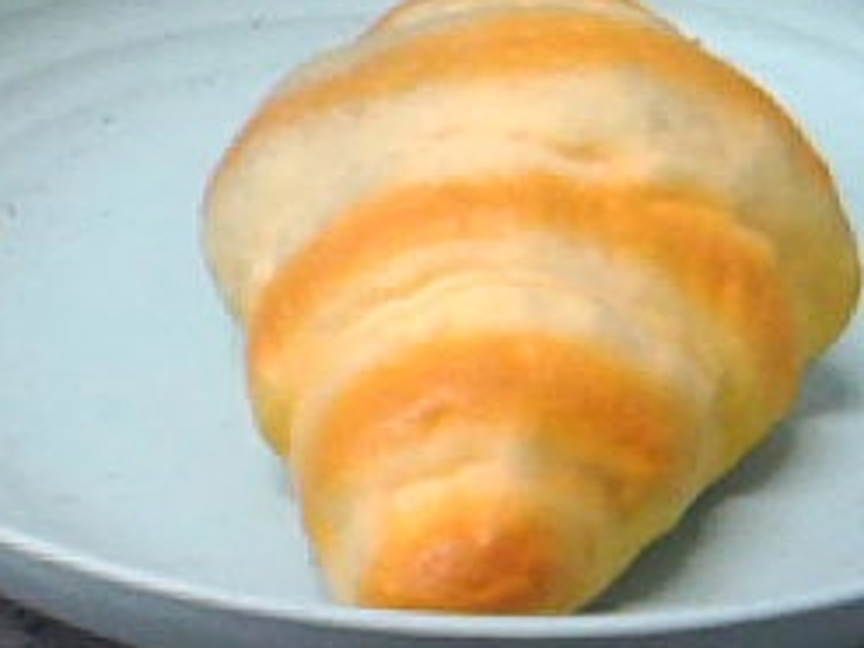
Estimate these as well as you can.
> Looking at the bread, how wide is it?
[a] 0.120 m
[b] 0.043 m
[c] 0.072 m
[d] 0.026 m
[c]
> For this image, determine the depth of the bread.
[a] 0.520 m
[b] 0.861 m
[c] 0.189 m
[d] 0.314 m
[c]
